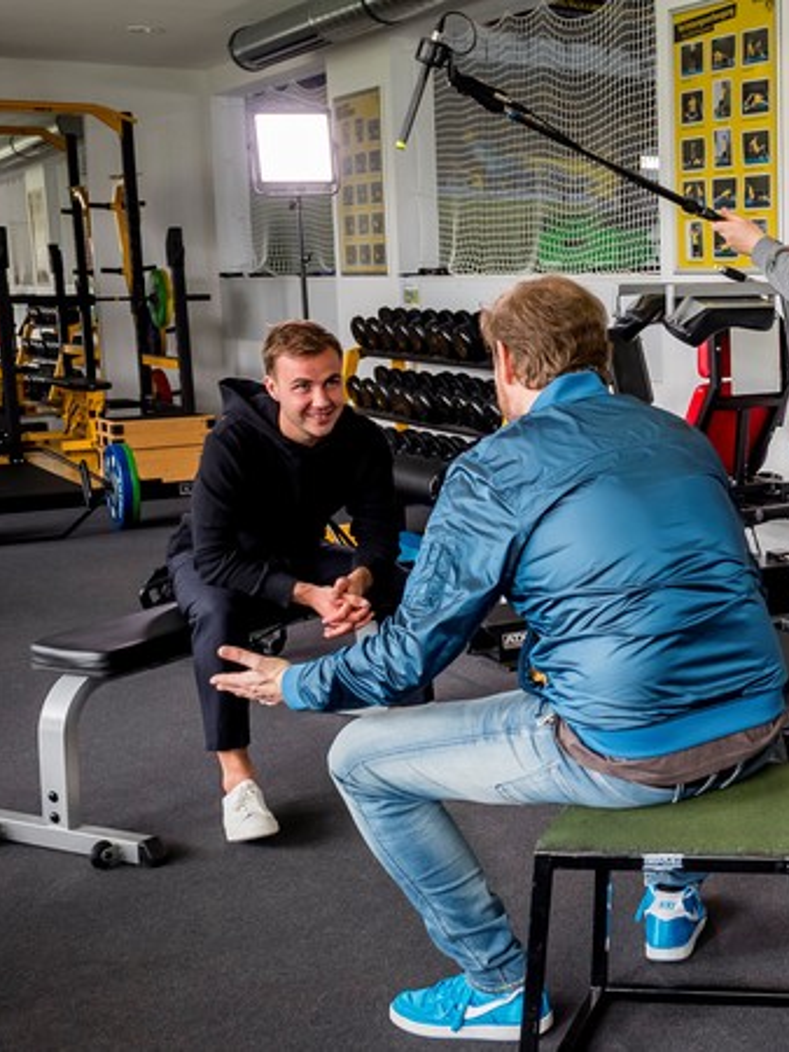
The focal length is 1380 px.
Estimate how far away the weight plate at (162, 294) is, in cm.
794.3
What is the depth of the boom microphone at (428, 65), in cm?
304.5
